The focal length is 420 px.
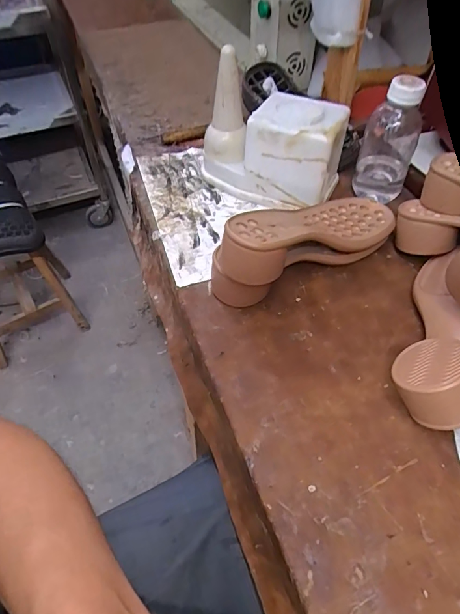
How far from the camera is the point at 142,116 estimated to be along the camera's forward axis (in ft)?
2.528

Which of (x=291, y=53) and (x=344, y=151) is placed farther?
(x=291, y=53)

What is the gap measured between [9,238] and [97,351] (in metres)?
0.450

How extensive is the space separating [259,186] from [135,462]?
78.1 cm

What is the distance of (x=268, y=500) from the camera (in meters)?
0.352

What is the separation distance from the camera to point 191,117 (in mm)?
763

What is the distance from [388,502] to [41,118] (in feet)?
4.694

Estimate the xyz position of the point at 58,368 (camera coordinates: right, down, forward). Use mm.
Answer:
(-515, 183, 1246)

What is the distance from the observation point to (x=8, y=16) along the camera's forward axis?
1.060 metres

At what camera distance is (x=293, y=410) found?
0.403 m

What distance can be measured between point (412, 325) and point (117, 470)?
2.761 feet

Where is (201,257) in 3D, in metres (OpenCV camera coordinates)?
(-0.037, -0.063, 0.534)

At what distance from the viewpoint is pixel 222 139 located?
0.590 meters

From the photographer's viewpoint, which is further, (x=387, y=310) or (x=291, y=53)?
(x=291, y=53)

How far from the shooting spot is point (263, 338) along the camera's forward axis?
45.7 cm

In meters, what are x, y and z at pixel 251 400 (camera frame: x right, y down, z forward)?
(0.021, 0.092, 0.411)

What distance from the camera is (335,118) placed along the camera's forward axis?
1.746 ft

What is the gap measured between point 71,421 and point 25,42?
3.553 feet

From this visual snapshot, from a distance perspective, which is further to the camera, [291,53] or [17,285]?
[17,285]

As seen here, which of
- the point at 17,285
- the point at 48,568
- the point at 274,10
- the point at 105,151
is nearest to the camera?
the point at 48,568

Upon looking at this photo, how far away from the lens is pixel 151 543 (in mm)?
423

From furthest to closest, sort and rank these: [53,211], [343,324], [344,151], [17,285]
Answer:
[53,211] > [17,285] > [344,151] > [343,324]

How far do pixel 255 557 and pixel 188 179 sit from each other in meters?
0.504
